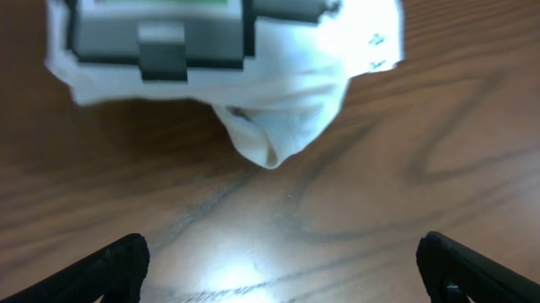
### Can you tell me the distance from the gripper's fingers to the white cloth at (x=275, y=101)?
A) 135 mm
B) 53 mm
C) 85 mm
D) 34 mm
C)

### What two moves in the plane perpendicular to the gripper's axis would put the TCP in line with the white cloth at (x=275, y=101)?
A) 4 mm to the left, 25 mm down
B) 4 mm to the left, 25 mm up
B)

